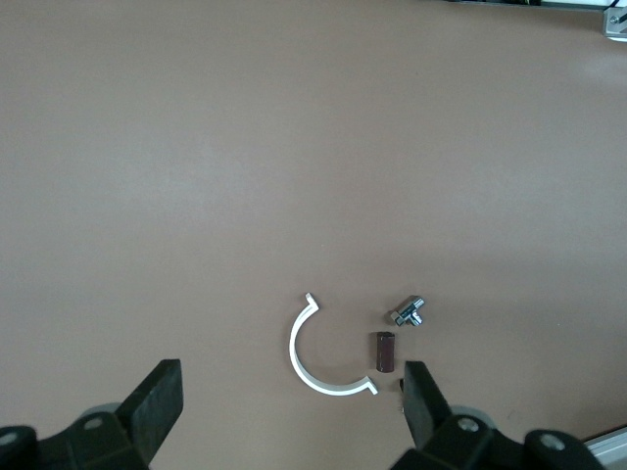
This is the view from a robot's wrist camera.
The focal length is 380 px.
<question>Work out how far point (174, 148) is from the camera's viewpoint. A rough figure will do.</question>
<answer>24 inches</answer>
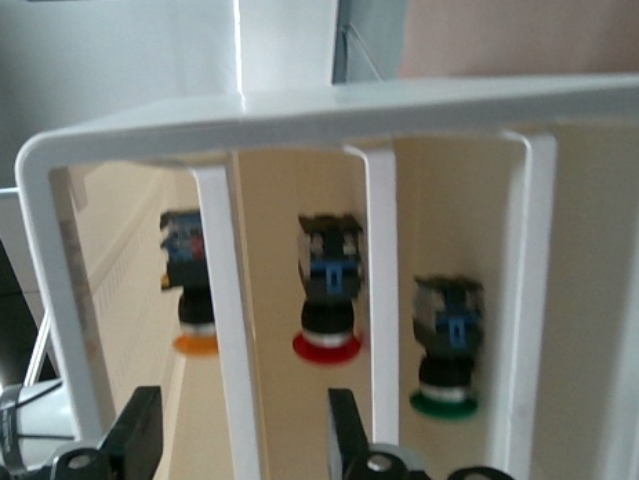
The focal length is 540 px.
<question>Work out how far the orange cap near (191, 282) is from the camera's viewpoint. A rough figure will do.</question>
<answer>11 inches</answer>
